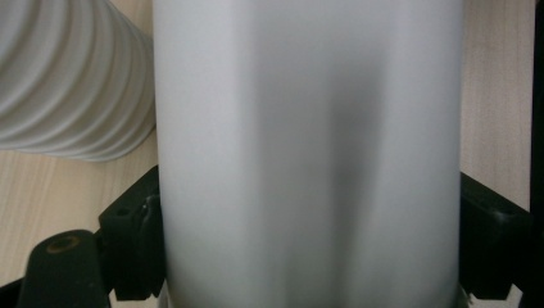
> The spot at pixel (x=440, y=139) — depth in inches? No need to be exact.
The camera is separated from the spot at pixel (x=440, y=139) by 2 inches.
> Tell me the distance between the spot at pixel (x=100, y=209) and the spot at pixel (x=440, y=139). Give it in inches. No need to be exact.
The actual distance between the spot at pixel (x=100, y=209) and the spot at pixel (x=440, y=139) is close to 7 inches.
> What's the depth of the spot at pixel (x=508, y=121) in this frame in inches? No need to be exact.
The photo places the spot at pixel (x=508, y=121) at a depth of 6 inches.
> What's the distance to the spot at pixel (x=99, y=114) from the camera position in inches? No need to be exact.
In camera coordinates, the spot at pixel (x=99, y=114) has a depth of 5 inches.
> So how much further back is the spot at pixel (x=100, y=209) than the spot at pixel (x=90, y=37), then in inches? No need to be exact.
The depth gap between the spot at pixel (x=90, y=37) and the farther spot at pixel (x=100, y=209) is 2 inches.
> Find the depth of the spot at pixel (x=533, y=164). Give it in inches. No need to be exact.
The spot at pixel (x=533, y=164) has a depth from the camera of 6 inches.
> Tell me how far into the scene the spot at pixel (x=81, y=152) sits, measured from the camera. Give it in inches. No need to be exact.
From the lens, the spot at pixel (x=81, y=152) is about 6 inches away.
